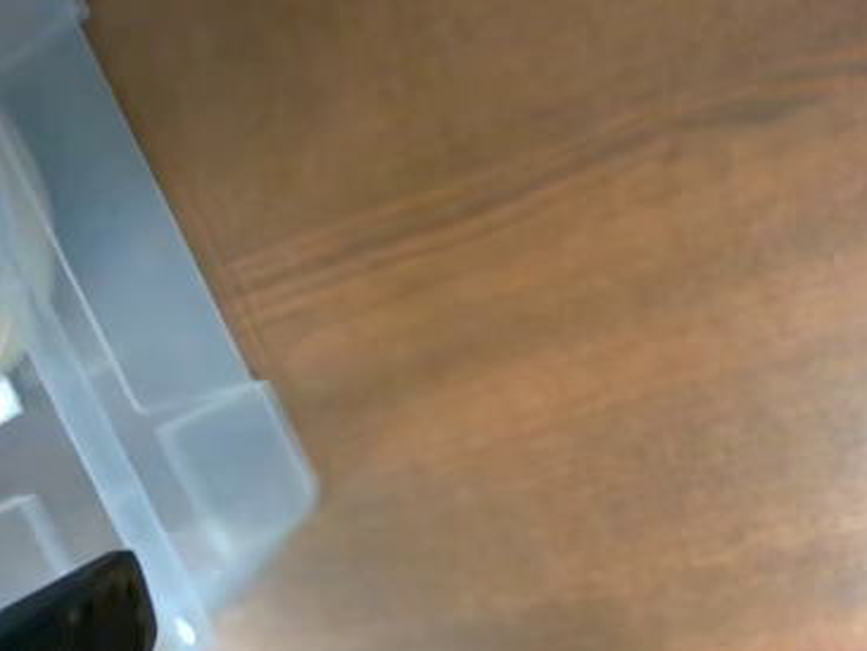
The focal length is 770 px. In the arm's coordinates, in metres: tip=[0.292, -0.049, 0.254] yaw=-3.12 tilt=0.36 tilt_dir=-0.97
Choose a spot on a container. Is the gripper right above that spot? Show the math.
Container: at (115, 445)
Spot straight below the gripper: (643, 317)
Gap right in the image: about -0.283 m
Gap up in the image: about -0.080 m
Image right, in the arm's axes = (cos(yaw), sin(yaw)) = (cos(-3.12), sin(-3.12)) = (-1.000, -0.022)
Image up, in the arm's axes = (-sin(yaw), cos(yaw)) = (0.022, -1.000)
Move = gap right * image right + gap up * image up = -0.283 * (-1.000, -0.022) + (-0.080) * (0.022, -1.000) = (0.281, 0.086) m
New position = tip + move = (0.292, -0.049) + (0.281, 0.086) = (0.573, 0.037) m
Distance to move = sqrt(0.281^2 + 0.086^2) = 0.294 m
Lined up (within 0.02 m)? 0.294 >= 0.02, so no
